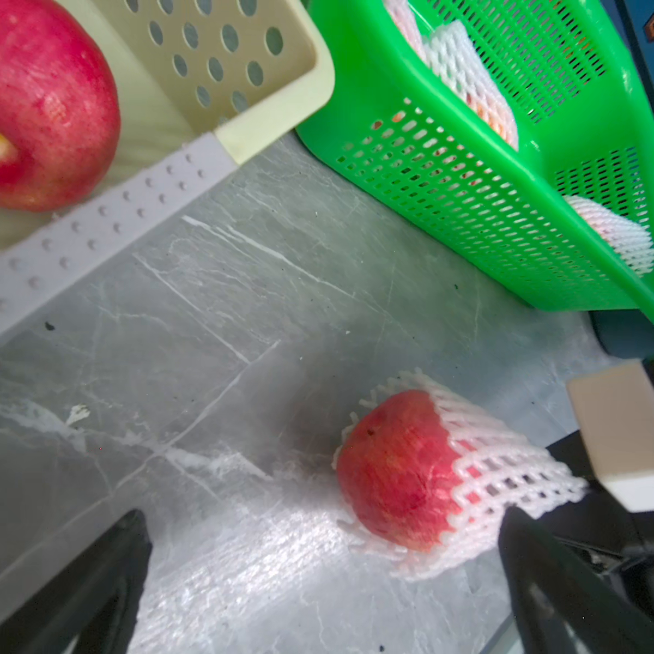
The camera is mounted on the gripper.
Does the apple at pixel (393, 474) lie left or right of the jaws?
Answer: Right.
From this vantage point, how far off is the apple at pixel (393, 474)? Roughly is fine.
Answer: 14 cm.
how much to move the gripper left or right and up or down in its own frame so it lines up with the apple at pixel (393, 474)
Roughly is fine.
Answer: Right by 2 cm, down by 2 cm.
